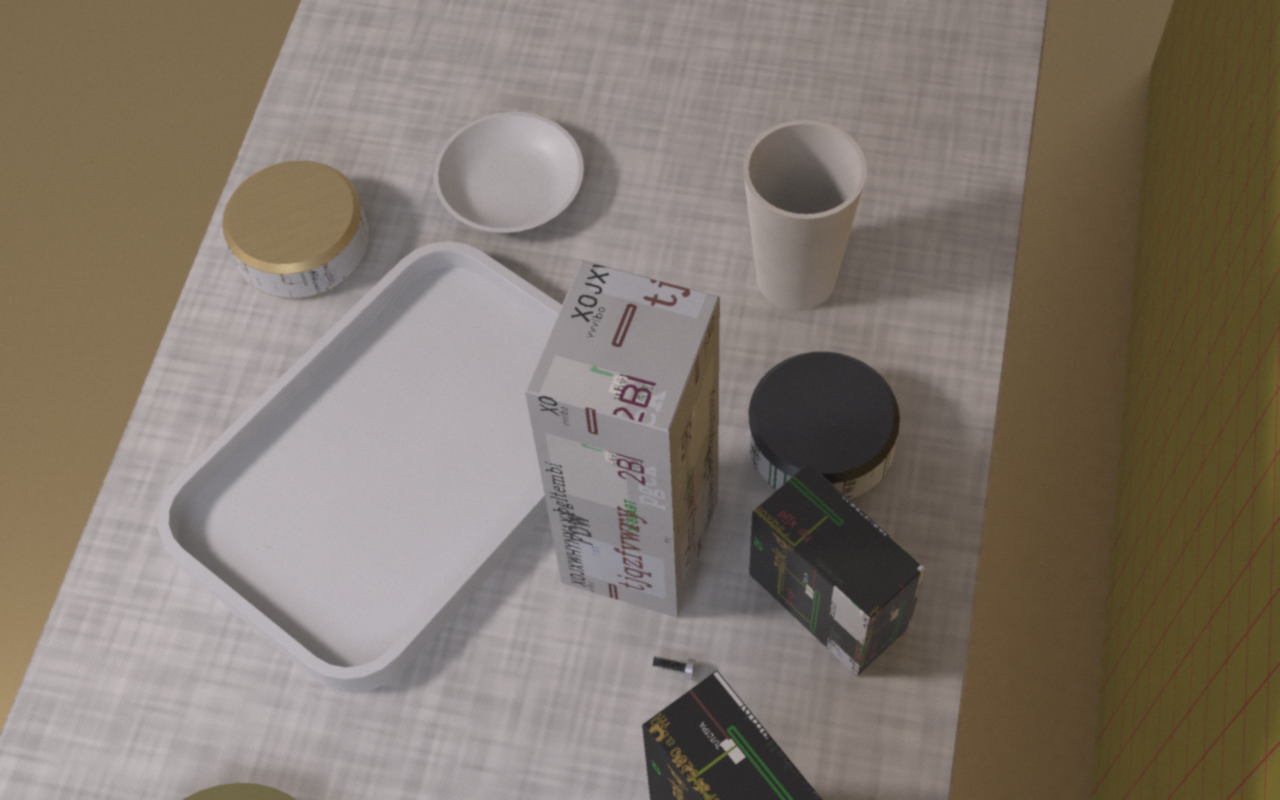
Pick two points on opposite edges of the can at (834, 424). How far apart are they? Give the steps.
Actual size ≈ 8.4 cm
Edges: (748, 413), (898, 433)
Size in pixels = √((898 - 748)² + (433 - 413)²) = 151 px
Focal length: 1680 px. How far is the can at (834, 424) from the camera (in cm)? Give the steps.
Distance = focal length · actual size / size in pixels = 1680 · 8.4 / 151 = 93.5 cm
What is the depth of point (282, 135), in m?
1.098
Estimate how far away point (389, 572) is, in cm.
93.8
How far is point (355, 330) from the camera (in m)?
1.009
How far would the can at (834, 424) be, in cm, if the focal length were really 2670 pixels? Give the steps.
Distance = focal length · actual size / size in pixels = 2670 · 8.4 / 151 = 148.5 cm
